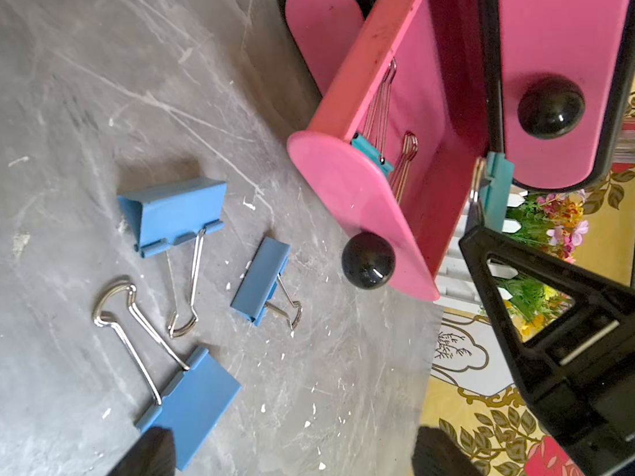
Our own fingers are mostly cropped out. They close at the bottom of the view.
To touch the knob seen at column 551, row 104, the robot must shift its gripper fourteen centimetres to the right, five centimetres up and sixteen centimetres forward.
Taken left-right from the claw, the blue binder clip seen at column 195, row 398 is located five centimetres to the left.
